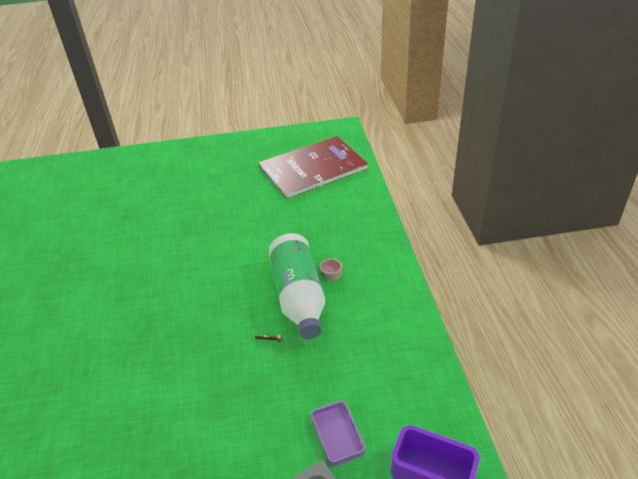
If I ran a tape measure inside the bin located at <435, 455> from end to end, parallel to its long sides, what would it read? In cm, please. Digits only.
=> 8
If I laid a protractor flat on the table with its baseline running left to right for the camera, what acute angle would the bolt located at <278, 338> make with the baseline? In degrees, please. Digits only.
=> 7
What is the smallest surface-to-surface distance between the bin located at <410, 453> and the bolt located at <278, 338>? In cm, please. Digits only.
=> 22
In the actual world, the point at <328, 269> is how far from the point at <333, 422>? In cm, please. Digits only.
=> 26
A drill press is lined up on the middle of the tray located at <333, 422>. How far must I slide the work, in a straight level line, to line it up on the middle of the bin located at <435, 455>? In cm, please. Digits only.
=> 12
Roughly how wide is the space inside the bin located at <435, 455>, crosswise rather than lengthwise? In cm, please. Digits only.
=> 4
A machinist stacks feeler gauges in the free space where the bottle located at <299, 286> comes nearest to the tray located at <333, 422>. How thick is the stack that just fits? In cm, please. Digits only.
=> 10
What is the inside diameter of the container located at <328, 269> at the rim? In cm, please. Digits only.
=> 3
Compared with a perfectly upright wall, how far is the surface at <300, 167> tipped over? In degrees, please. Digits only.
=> 90
